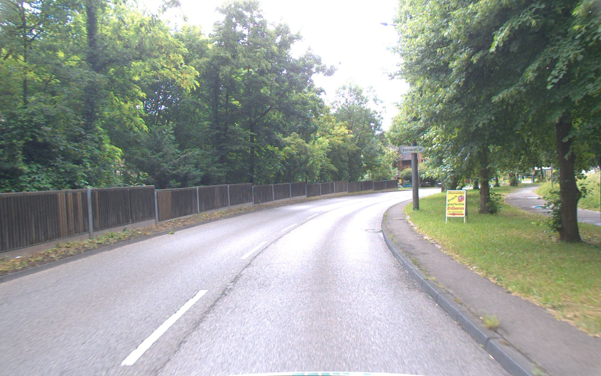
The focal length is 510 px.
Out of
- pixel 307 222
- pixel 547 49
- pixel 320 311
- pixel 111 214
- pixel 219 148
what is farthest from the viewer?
pixel 219 148

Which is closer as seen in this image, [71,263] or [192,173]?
[71,263]

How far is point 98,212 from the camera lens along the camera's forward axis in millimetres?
12319

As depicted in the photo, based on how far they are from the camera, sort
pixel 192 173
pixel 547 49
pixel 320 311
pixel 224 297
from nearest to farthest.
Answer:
pixel 320 311
pixel 224 297
pixel 547 49
pixel 192 173

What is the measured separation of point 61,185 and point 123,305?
6947 mm

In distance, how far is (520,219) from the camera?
17.7 meters

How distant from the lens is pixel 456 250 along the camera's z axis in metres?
10.6

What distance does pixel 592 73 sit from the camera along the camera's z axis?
861cm

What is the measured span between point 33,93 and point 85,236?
4686 mm

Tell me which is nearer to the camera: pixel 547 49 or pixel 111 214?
pixel 547 49

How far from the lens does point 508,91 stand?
885cm

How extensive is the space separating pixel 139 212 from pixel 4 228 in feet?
19.1

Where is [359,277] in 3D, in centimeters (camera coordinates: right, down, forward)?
(91, 149, 850)

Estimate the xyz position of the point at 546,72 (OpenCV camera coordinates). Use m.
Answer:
(4.61, -2.06, 9.69)

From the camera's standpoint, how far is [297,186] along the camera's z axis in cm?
3679

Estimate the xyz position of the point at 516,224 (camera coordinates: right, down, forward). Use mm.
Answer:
(6239, 1109, 14959)

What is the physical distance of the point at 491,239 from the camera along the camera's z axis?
11069mm

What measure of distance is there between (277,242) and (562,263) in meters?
7.19

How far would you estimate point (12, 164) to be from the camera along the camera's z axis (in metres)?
11.6

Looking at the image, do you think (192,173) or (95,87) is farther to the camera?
(192,173)

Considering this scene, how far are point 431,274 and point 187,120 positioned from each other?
25.6m

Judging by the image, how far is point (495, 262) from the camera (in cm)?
844

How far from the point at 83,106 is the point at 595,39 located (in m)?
13.1
